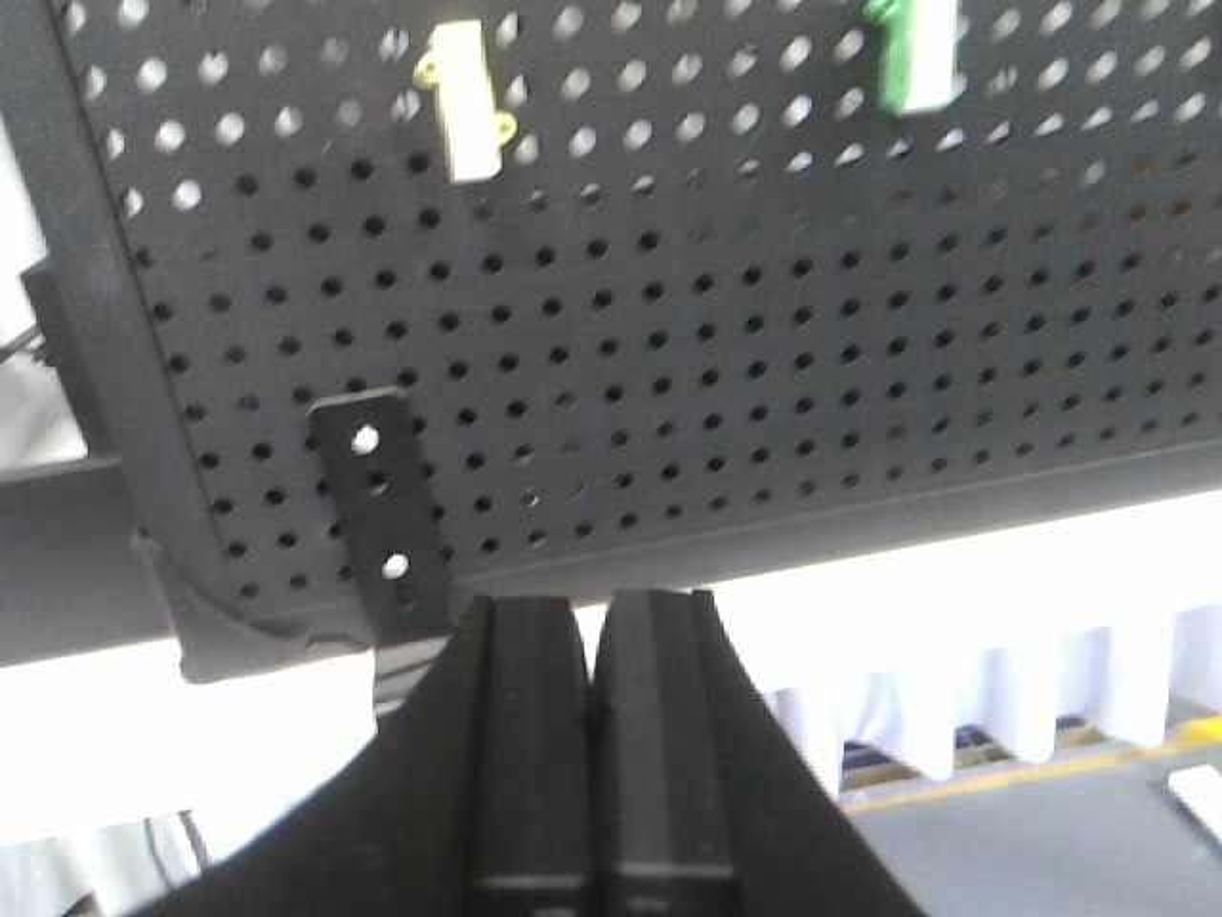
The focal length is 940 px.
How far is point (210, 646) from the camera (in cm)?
31.9
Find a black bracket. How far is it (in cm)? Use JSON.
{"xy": [384, 507], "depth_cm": 30.5}
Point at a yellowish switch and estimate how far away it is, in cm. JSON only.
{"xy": [464, 117], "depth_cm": 25.4}
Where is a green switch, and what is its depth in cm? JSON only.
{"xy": [911, 50], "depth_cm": 26.1}
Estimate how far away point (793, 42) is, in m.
0.274
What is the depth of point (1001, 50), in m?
0.283
